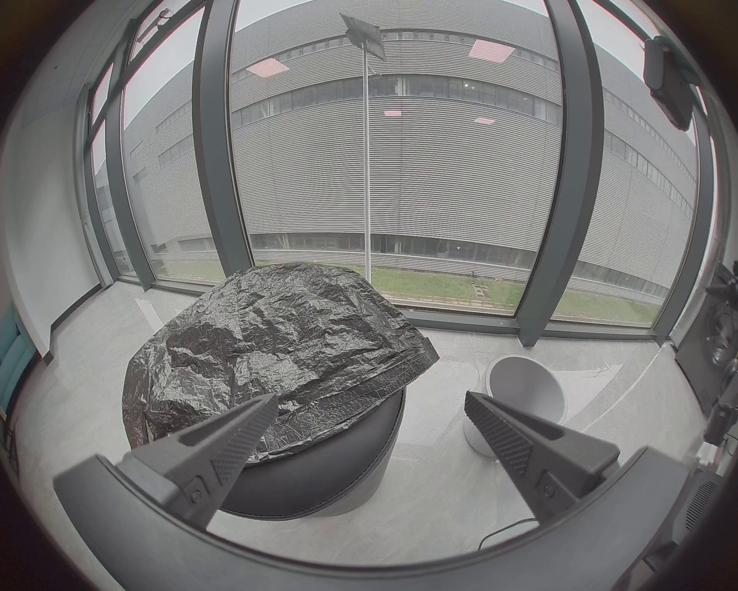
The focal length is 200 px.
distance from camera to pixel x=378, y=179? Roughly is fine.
roughly 26 in
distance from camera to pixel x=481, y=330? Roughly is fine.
roughly 33 in
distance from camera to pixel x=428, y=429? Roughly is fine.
roughly 20 in
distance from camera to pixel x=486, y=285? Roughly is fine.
roughly 31 in
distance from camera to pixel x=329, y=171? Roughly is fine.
roughly 26 in
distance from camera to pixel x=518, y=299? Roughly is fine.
roughly 31 in
